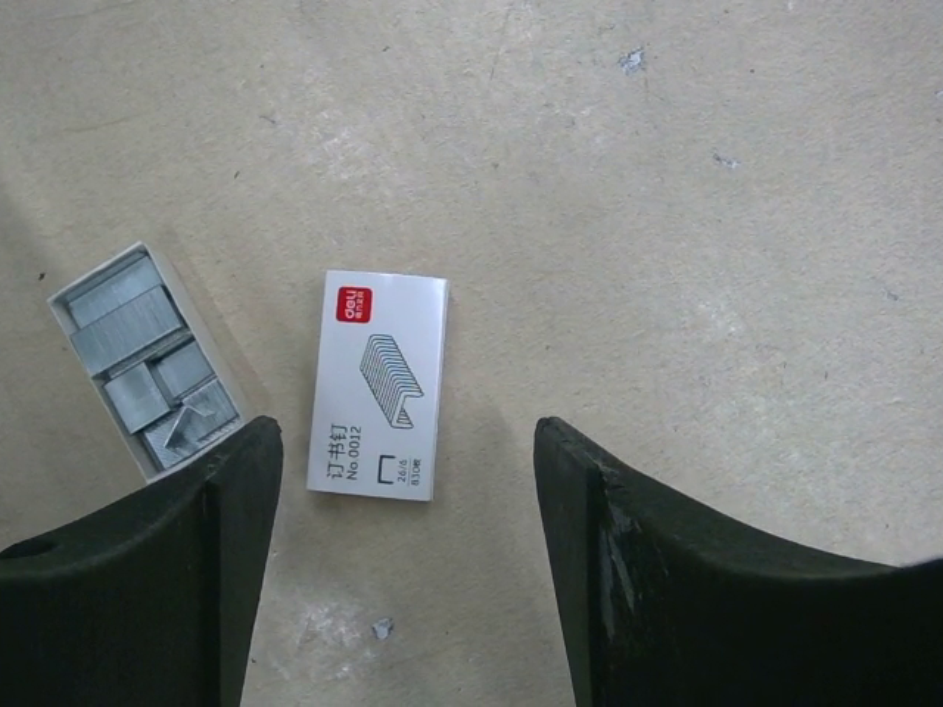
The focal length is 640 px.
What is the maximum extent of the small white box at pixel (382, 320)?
5.3cm.
